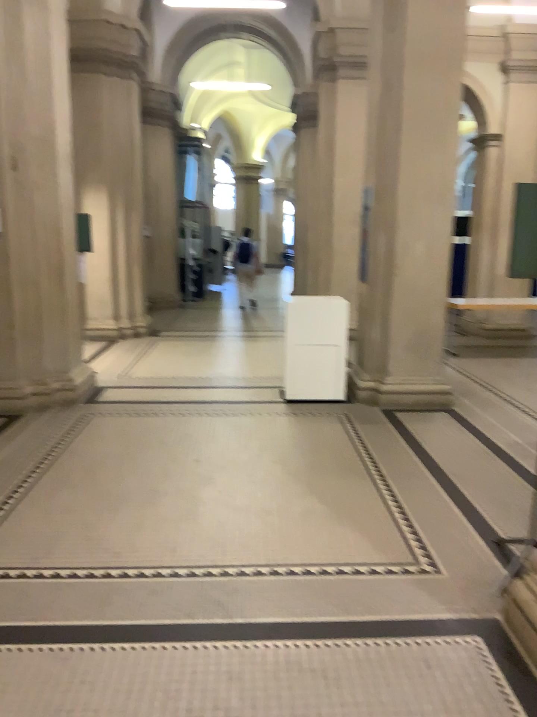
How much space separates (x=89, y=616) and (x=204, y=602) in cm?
48

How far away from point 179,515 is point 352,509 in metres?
1.00

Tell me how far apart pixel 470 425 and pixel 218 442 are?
210cm

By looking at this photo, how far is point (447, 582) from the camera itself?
275 centimetres

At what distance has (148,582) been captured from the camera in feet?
8.89

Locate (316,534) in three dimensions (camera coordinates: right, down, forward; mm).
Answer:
(259, 980, 3170)

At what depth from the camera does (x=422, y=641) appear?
7.70 ft

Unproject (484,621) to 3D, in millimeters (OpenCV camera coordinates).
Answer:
(892, 1116, 2455)

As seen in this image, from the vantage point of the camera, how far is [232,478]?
3.89 m

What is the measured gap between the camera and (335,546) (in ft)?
10.0

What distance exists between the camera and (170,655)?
7.42ft

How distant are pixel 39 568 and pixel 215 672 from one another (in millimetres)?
1105

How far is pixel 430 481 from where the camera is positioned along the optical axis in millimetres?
3877

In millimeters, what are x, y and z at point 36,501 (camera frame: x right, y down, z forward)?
(-1373, 895, 3541)

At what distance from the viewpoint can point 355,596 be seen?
2641mm

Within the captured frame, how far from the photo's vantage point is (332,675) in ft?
7.11
